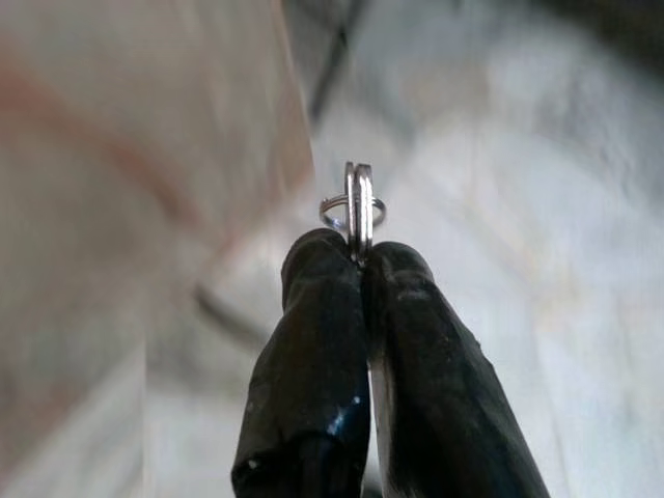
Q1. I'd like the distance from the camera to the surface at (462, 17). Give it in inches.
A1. Depth: 34.4 in.

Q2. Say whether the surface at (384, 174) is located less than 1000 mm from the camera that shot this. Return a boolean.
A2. true

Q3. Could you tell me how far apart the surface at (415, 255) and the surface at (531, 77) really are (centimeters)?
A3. Around 93.0 cm, point to point.

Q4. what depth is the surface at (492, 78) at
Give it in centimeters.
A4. I'd estimate 84.4 cm.

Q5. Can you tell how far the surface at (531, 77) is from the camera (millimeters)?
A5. Its depth is about 842 mm.

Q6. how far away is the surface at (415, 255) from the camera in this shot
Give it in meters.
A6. 0.082 m from the camera.

